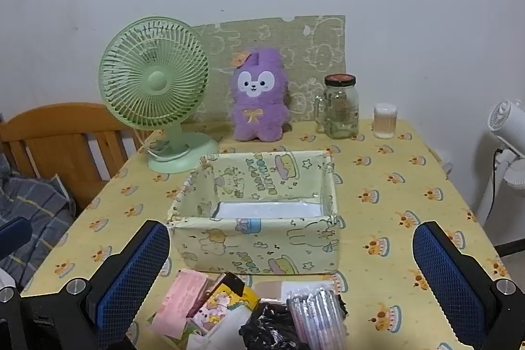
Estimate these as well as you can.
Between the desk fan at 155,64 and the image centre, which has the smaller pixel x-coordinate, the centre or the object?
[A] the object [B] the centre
A

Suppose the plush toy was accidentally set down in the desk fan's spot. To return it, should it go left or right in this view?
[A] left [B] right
B

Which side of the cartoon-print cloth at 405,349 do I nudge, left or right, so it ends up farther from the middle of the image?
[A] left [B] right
A

